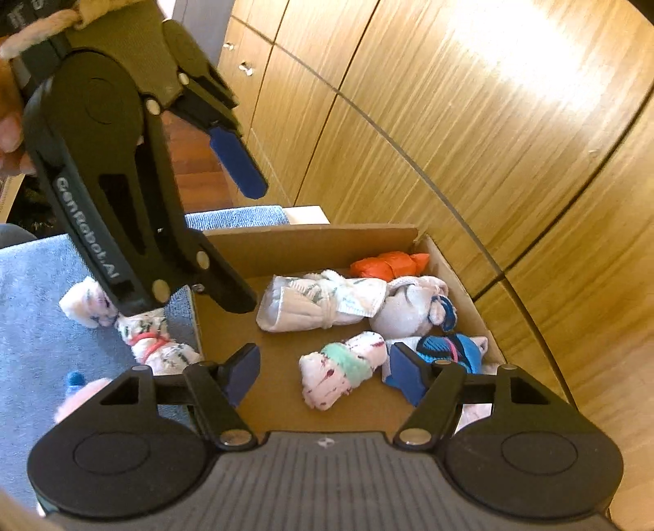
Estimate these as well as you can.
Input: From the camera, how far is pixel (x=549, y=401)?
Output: 61 millimeters.
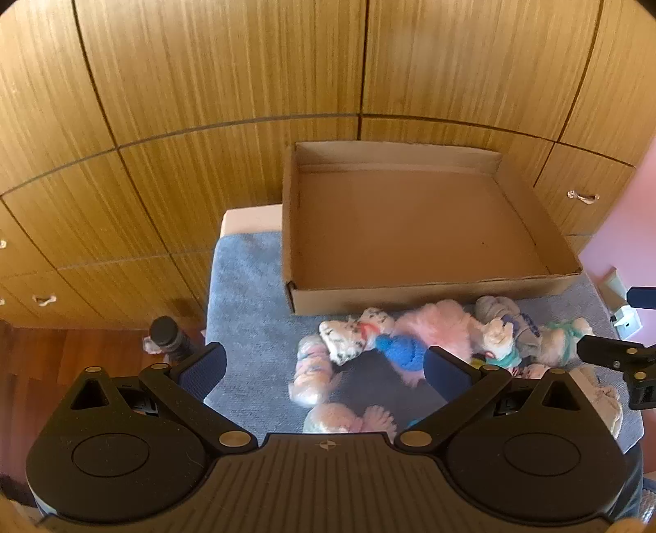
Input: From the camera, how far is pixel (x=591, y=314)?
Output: 262 millimeters.
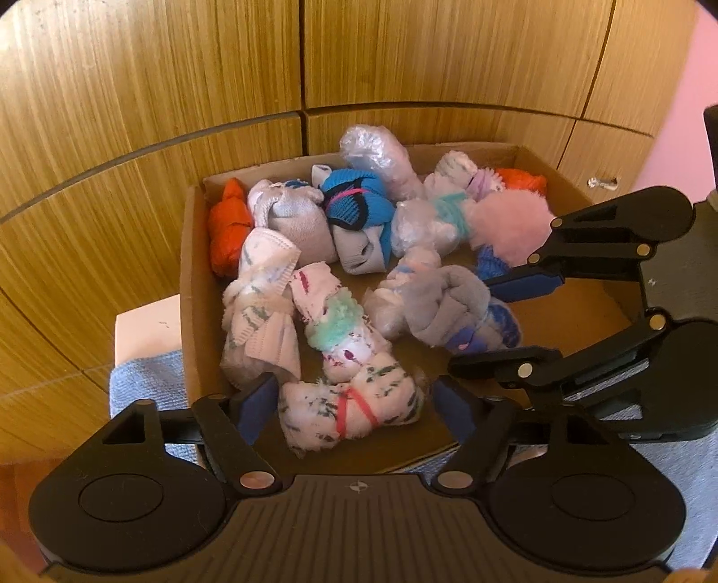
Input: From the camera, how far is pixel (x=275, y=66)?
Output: 180 millimeters.
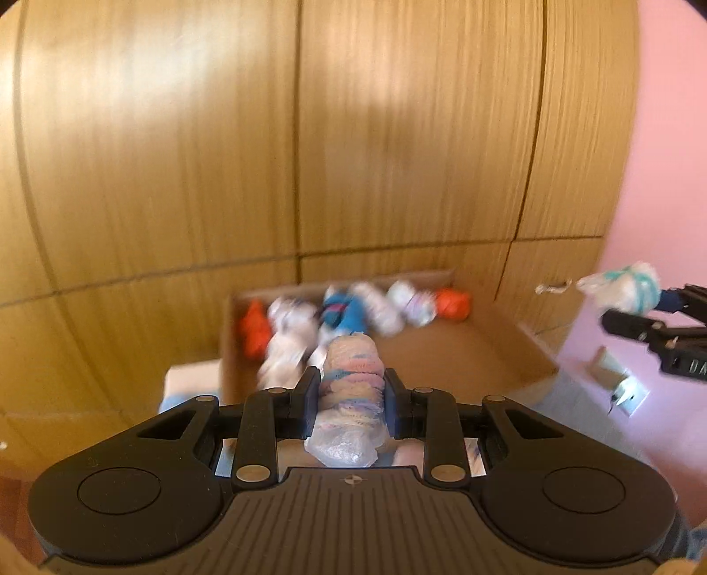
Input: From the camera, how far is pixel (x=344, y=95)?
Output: 302 millimeters.
